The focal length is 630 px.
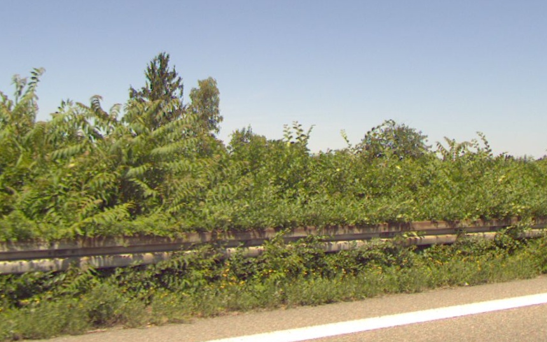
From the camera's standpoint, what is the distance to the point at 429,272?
7526 mm

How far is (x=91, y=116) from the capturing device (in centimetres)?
710

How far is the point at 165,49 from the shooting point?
67145 millimetres

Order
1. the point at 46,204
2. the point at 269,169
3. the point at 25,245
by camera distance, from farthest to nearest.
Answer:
the point at 269,169 → the point at 46,204 → the point at 25,245

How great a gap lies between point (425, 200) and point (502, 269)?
1264mm

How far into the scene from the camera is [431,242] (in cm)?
823

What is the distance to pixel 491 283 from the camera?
7.74 meters

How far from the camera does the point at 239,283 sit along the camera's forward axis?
6.45 meters

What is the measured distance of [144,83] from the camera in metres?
70.1

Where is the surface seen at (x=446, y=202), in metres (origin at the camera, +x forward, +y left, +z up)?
(8.45, -2.29, -0.40)

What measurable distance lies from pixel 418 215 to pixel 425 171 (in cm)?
154

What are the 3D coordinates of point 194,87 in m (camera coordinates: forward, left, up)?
(66.06, 8.45, 8.52)

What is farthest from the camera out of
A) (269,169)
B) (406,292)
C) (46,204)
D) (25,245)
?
(269,169)

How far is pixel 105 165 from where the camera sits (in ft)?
22.1

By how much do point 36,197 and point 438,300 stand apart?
4.20 m

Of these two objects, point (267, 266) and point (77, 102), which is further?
point (77, 102)

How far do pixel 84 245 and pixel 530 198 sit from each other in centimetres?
649

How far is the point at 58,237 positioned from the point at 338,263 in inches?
126

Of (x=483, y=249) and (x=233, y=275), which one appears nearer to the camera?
(x=233, y=275)

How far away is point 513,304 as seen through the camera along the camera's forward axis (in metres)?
6.56

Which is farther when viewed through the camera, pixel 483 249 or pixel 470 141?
pixel 470 141

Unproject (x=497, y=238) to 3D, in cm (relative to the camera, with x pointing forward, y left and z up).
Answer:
(900, -314, -91)

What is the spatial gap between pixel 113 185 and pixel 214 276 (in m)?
1.60
